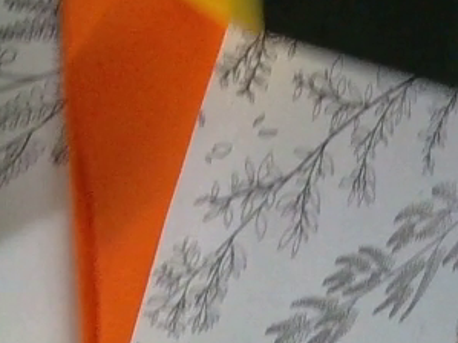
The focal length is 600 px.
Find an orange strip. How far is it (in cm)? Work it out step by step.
Location: (140, 51)
Opposite edges: (67, 104), (201, 99)
Size in the image = sqrt((201 - 67)^2 + (104 - 99)^2) = 134 px
Real size: about 3.1 cm
Depth = focal length * real size / size in the image = 600 * 3.1 / 134 = 13.9 cm
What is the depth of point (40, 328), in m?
0.128
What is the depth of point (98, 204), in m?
0.129
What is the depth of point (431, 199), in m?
0.193
